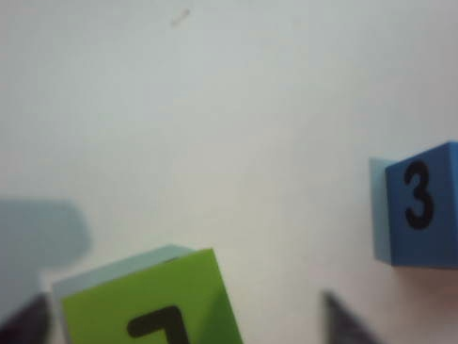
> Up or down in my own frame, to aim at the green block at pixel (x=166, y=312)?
down
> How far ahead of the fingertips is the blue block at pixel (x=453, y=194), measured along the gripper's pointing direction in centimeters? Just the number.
7.7
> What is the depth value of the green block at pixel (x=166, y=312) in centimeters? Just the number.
14.0
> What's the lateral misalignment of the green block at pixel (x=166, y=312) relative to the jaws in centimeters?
1.0 to the left
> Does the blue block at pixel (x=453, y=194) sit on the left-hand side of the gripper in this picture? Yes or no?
no
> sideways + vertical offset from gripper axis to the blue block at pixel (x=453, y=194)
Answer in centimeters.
10.0 to the right, 2.5 down
